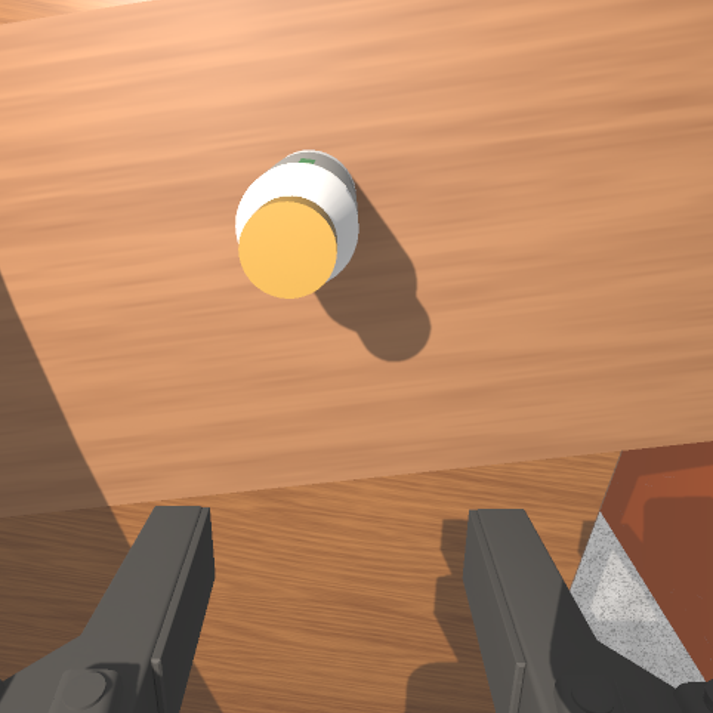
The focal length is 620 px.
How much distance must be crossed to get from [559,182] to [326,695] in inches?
13.91

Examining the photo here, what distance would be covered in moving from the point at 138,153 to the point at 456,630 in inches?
13.24

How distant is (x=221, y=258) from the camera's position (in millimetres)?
310

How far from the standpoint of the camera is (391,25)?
0.893ft

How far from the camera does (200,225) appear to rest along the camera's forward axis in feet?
0.997

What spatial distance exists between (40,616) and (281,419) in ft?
0.696

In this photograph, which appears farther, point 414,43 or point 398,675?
point 398,675

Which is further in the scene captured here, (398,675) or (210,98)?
(398,675)

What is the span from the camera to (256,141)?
28.9 cm

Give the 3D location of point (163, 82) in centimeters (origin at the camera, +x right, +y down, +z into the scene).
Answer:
(-8.8, -12.6, 27.9)

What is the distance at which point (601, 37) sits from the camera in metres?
0.275

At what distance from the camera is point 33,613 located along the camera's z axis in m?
0.395

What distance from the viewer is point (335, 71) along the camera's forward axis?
27.9 centimetres

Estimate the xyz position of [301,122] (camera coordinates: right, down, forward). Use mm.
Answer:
(-26, -109, 287)

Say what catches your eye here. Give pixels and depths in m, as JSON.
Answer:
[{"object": "bottle", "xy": [298, 227], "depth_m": 0.186}]

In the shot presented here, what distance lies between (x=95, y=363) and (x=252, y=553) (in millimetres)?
147

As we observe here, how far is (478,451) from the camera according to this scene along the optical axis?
35.4 centimetres
